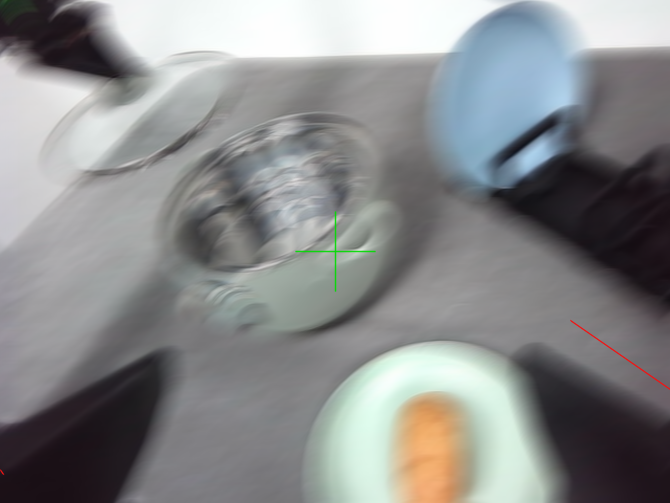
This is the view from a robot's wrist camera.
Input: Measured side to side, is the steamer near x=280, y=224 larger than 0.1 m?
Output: yes
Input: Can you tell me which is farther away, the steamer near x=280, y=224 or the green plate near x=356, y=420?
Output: the steamer
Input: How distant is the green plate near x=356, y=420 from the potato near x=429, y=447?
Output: 0.095 m
